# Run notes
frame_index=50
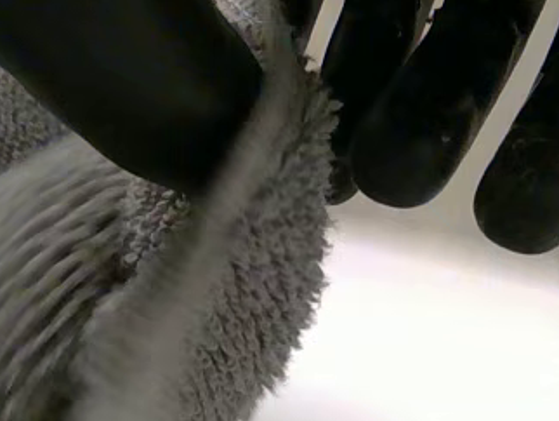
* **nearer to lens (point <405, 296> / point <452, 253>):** Point <405, 296>.
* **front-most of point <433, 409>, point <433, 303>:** Point <433, 409>.
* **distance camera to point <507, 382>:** 345 millimetres.
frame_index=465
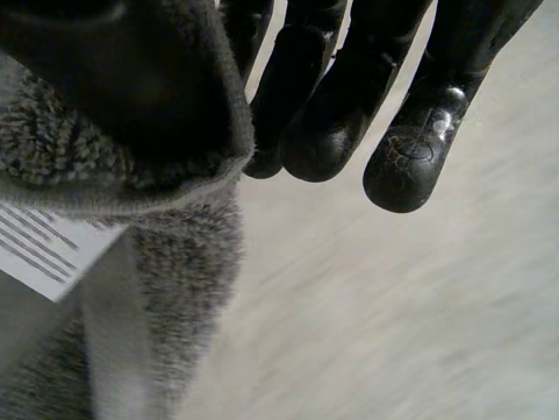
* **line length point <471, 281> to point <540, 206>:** 161 millimetres.
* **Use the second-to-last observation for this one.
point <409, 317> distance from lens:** 430 millimetres.
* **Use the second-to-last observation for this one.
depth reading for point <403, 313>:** 437 millimetres.
